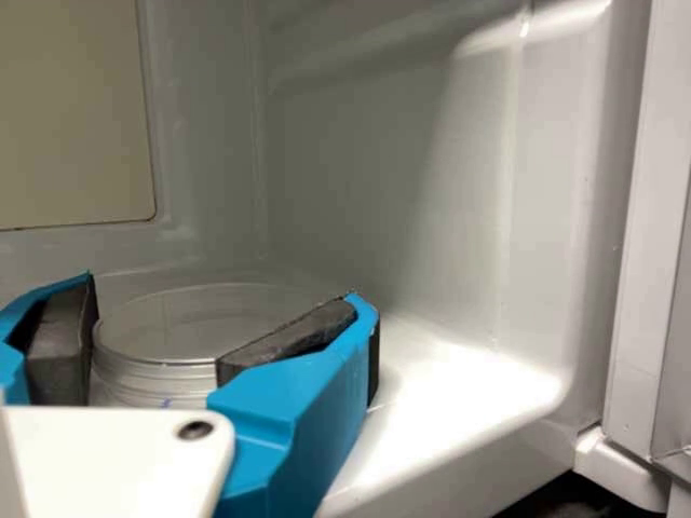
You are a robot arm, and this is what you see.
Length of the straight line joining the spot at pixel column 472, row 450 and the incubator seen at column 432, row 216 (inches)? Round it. 4 inches
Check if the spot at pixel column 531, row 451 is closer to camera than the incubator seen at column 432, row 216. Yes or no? yes
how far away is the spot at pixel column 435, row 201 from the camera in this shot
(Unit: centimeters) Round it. 21 centimeters or so.
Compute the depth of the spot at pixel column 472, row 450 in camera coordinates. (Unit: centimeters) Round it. Depth: 15 centimeters.
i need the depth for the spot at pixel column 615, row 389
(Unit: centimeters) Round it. The depth is 16 centimeters.
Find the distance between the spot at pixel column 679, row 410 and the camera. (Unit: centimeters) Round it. That's 15 centimeters.
